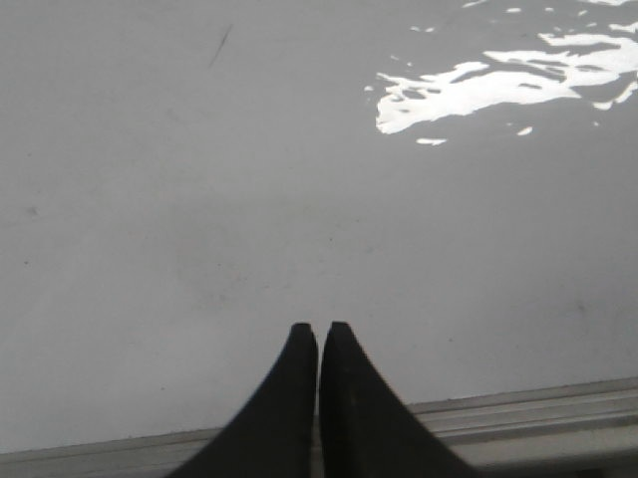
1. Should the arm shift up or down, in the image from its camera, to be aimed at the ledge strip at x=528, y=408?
Down
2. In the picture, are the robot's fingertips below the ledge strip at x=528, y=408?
No
